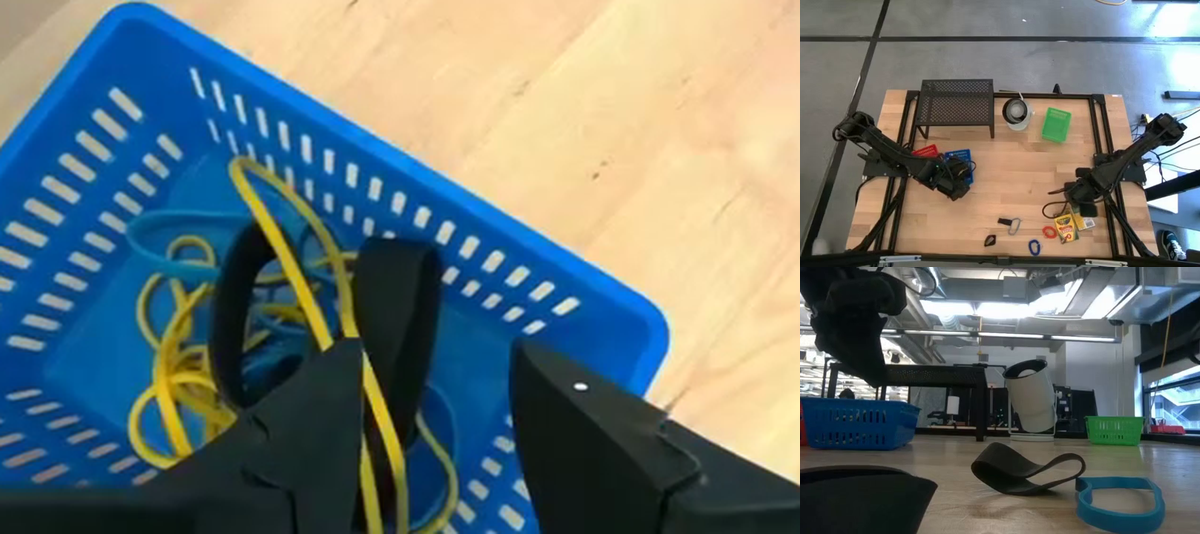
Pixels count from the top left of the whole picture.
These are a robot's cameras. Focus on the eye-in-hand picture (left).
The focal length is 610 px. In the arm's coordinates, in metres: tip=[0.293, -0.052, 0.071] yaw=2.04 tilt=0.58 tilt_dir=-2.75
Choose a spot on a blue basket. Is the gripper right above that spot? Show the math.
Blue basket: pixel (562, 300)
Going straight down, the gripper lands at: (412, 377)
Gap right in the image: about 0.036 m
Gap up in the image: about 0.019 m
Image right, in the arm's axes = (cos(yaw), sin(yaw)) = (cos(2.04), sin(2.04)) = (-0.452, 0.892)
Image up, in the arm's axes = (-sin(yaw), cos(yaw)) = (-0.892, -0.452)
Move = gap right * image right + gap up * image up = 0.036 * (-0.452, 0.892) + 0.019 * (-0.892, -0.452) = (-0.033, 0.024) m
New position = tip + move = (0.293, -0.052) + (-0.033, 0.024) = (0.260, -0.028) m
Length of the move = sqrt((-0.033)^2 + 0.024^2) = 0.041 m
Lined up (within 0.02 m)? 0.041 >= 0.02, so no
